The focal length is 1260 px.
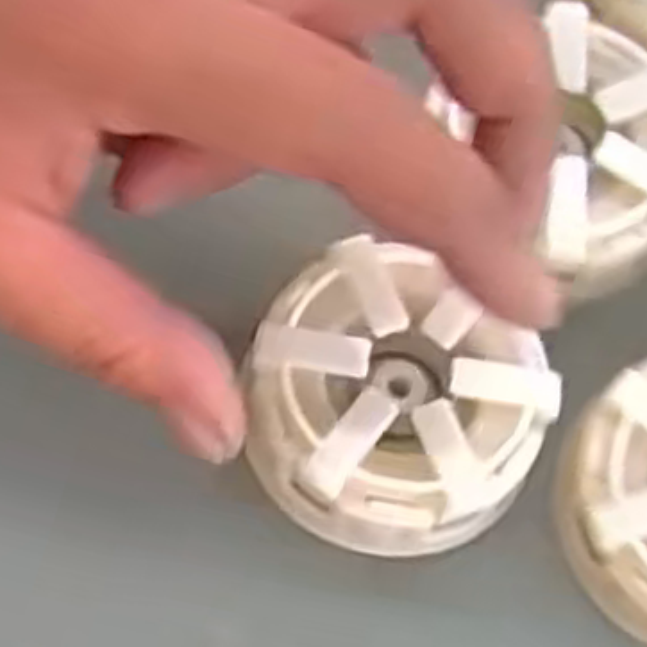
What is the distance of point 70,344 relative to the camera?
0.229 m

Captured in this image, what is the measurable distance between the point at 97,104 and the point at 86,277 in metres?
0.036

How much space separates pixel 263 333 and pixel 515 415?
0.174 ft

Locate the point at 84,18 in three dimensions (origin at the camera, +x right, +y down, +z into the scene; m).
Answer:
(-0.036, -0.046, 0.191)

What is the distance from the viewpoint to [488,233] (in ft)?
0.678

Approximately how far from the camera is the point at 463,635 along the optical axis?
0.867 feet

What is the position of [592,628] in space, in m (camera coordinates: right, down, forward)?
(0.057, 0.064, 0.263)

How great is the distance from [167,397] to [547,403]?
0.077 metres

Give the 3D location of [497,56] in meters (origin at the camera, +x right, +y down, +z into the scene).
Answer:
(0.029, -0.044, 0.209)

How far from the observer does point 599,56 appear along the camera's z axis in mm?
284

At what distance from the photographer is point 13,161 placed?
21.0 cm

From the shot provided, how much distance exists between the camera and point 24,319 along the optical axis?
22.7 centimetres

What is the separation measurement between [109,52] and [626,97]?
12.8 centimetres

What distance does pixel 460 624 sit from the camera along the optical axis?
0.264 m

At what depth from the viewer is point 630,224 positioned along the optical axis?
0.266 metres

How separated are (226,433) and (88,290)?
3.6 cm

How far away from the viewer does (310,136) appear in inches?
7.67
